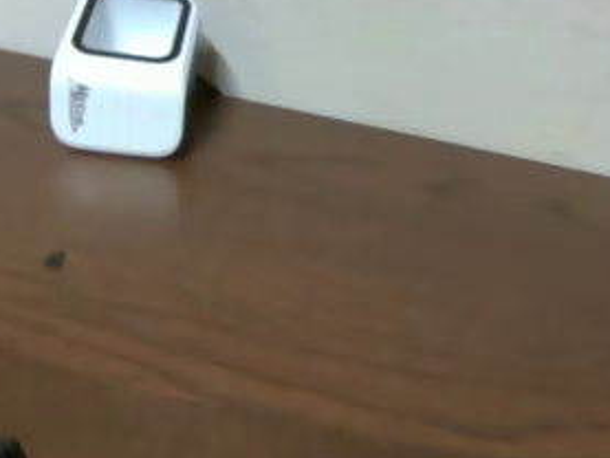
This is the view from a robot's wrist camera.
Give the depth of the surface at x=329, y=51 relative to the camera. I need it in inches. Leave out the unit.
22.8

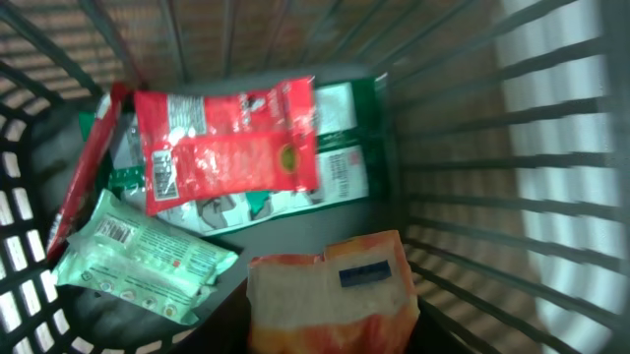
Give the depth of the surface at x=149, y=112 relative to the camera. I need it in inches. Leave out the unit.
11.2

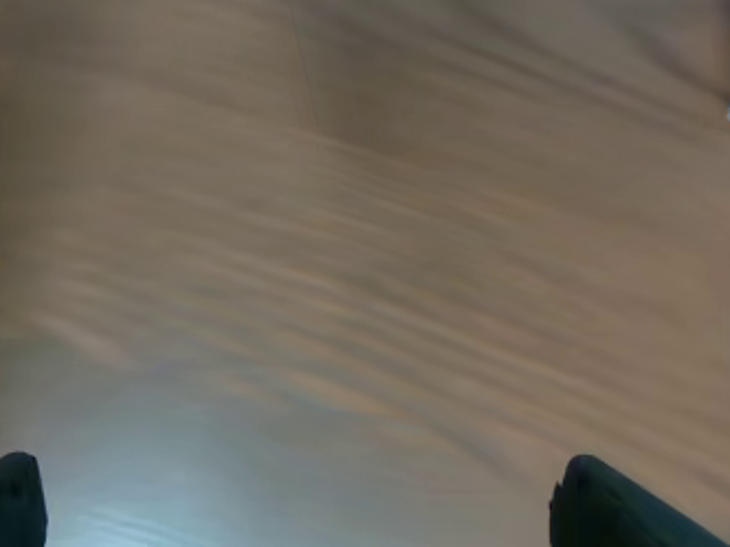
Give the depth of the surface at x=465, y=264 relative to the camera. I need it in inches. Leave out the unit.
14.8

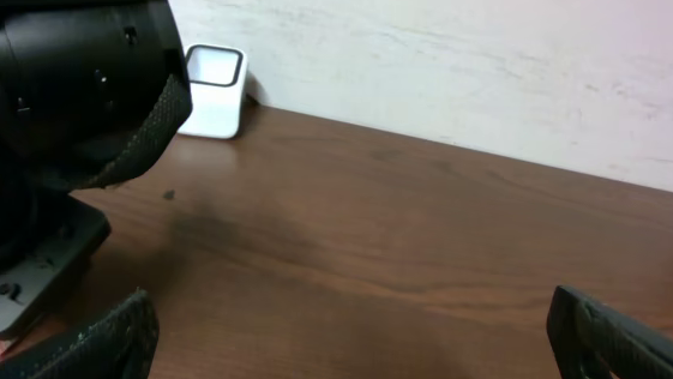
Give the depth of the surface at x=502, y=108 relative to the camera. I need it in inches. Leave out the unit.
21.9

